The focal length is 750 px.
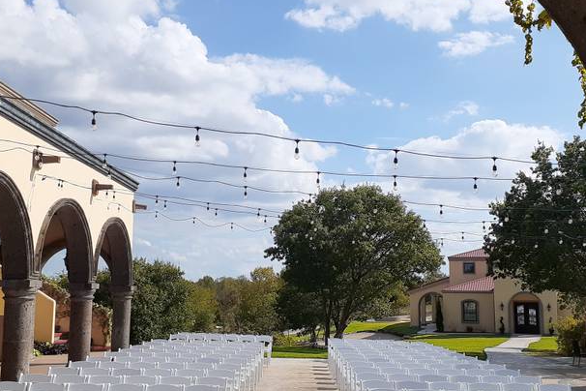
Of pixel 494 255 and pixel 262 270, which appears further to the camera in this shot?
pixel 262 270

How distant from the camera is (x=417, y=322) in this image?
4798 cm

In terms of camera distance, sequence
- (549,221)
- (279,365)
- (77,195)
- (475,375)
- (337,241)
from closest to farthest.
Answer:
(475,375) → (77,195) → (279,365) → (549,221) → (337,241)

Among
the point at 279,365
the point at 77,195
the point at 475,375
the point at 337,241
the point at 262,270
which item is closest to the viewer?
the point at 475,375

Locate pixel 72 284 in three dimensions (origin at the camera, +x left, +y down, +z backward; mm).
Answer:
(4521, 1805, -15420)

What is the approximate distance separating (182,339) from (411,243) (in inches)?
519

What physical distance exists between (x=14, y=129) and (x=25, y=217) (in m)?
1.43

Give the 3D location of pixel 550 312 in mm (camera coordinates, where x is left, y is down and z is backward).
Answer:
(-14013, 6320, -41009)

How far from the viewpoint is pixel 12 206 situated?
12.0 m

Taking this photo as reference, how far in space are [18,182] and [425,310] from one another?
44179mm

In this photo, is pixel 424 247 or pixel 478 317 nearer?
pixel 424 247

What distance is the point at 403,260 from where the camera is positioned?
30070mm

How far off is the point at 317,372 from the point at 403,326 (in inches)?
1207

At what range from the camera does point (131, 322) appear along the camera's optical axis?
22410mm

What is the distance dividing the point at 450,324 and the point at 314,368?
1018 inches

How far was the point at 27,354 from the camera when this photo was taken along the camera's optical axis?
38.8 ft

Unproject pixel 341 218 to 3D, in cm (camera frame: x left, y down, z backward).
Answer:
(-201, 93, -3090)

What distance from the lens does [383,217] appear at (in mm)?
30648

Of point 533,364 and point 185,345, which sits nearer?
point 185,345

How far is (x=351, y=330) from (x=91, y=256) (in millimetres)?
32492

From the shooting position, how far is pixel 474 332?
42296 millimetres

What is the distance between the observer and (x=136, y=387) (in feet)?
26.0

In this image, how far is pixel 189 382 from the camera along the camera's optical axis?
901 centimetres
